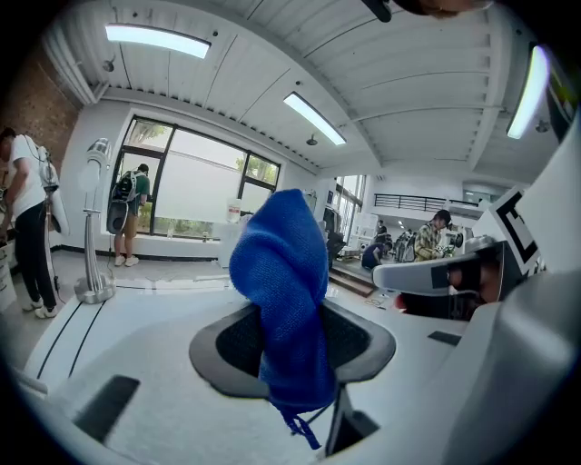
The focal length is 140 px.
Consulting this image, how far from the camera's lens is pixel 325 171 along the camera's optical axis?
12.551ft

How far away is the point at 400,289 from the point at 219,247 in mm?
2862

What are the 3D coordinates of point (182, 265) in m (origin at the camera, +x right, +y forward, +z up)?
(-1.919, 2.001, -0.615)

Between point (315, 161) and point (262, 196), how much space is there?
176.6cm

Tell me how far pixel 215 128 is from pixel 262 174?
1.523 meters

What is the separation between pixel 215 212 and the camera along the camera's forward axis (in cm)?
277.1

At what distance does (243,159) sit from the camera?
2.910 meters

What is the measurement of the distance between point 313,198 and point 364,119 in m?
2.173

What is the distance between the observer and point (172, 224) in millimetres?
2216

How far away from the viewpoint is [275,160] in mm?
3301

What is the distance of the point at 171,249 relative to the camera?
1.977 m

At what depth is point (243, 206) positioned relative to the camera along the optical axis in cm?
314.5

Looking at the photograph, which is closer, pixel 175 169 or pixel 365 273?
pixel 175 169

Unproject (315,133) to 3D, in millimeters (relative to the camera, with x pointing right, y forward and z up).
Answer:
(473, 2313, 1903)

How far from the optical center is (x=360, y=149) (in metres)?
2.438

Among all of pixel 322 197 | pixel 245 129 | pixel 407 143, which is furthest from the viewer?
pixel 322 197

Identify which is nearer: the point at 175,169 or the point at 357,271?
the point at 175,169
